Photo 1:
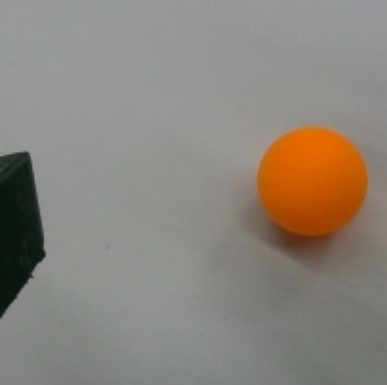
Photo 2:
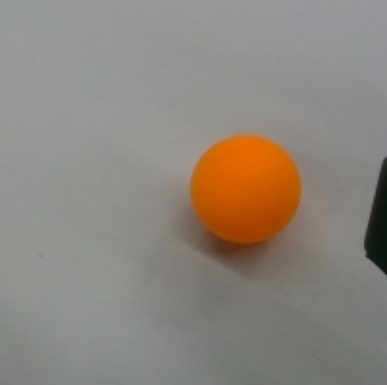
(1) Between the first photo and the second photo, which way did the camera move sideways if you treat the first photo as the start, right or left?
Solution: Right
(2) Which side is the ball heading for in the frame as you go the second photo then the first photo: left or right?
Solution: Right
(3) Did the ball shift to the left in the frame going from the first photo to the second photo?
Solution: Yes
